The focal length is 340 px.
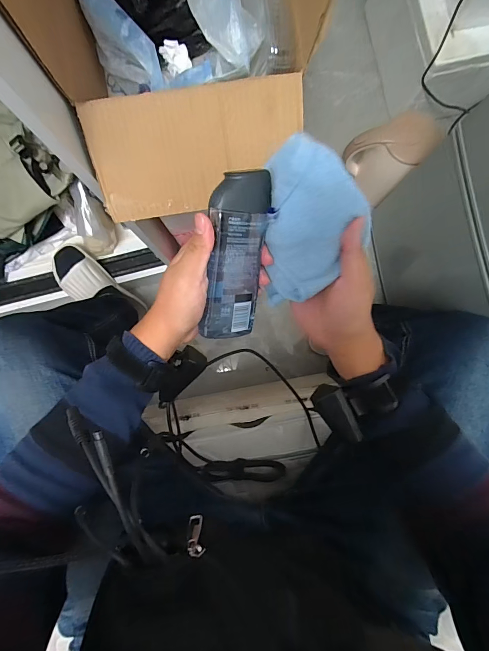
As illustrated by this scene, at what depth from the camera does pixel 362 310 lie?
0.34 metres

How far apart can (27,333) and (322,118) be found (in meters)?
1.05

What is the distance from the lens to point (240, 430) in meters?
0.53

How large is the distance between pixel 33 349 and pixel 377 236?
2.875 feet

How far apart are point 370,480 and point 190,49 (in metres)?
0.59

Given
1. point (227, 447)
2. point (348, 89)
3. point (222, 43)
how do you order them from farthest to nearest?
point (348, 89) > point (227, 447) > point (222, 43)

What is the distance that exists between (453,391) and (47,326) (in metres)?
0.51

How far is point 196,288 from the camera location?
1.066 ft

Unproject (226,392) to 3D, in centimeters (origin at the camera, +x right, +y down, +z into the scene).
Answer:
(-4.4, 16.1, 81.6)

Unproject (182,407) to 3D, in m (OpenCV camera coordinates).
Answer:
(-0.136, 0.180, 0.751)

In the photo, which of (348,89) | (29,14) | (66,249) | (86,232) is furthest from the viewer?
(348,89)

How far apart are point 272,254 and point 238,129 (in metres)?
0.15

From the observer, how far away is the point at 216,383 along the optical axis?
1003 millimetres

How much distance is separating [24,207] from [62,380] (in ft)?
1.59

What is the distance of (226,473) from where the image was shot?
0.52 metres

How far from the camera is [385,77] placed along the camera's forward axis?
1.02 m

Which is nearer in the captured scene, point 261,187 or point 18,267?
point 261,187

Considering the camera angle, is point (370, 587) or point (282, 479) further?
point (282, 479)

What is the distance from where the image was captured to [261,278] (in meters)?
0.38

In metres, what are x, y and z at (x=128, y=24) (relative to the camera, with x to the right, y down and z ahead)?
(-0.138, -0.359, 0.408)

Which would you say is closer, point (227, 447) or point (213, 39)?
point (213, 39)

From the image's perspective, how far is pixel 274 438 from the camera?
1.732 feet

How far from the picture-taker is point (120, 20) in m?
0.41
